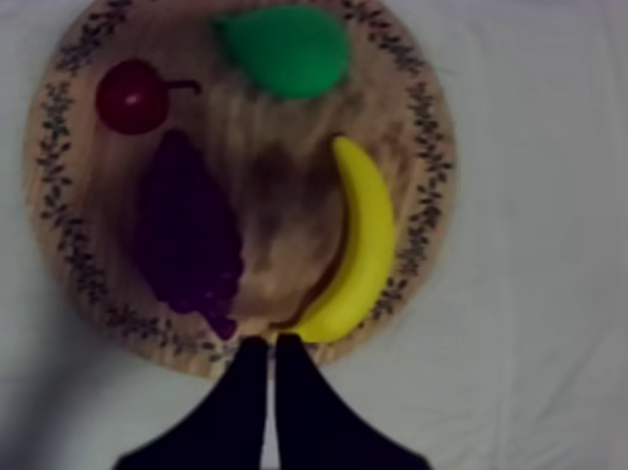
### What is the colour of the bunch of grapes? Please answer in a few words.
Dark purple

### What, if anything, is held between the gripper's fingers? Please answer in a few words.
Nothing is being held

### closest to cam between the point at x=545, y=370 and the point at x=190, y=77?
Pretty sure it's the point at x=190, y=77.

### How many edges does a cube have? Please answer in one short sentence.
A cube has twelve edges.

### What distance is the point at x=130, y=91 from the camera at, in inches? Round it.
I'd estimate 10 inches.

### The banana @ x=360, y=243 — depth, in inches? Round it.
Estimated at 12 inches.

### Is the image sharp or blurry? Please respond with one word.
Blurry

